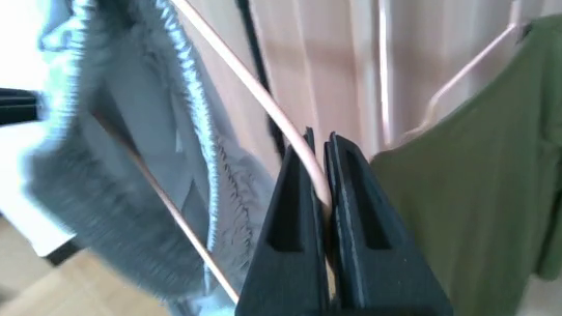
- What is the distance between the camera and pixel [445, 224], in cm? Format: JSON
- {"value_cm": 40.8}
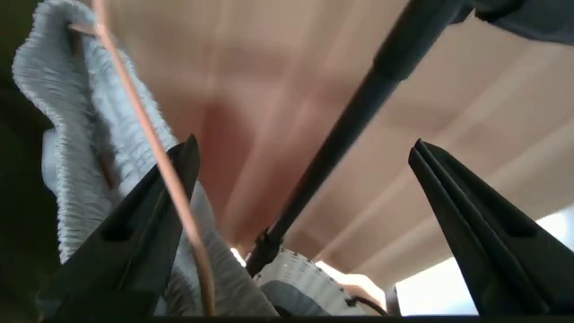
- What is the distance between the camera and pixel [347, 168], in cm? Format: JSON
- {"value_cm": 67.1}
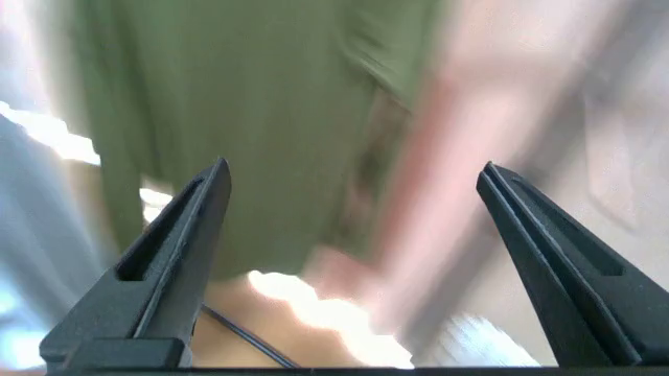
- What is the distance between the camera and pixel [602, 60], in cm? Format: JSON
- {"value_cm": 44.9}
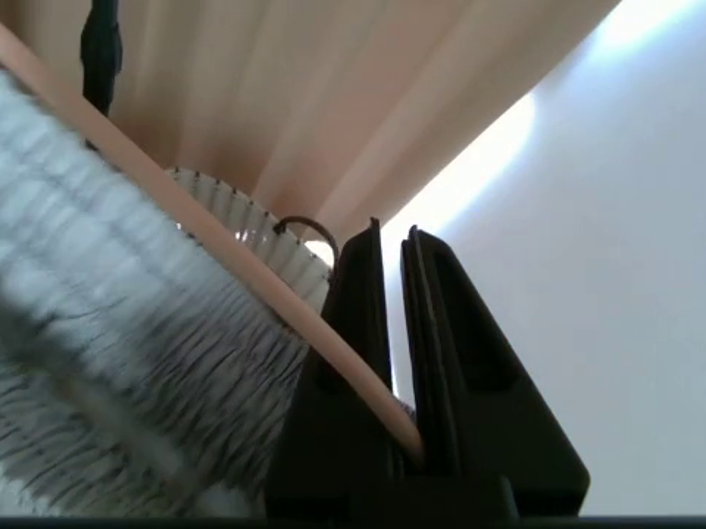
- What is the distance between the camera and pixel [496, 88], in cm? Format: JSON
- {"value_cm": 88.6}
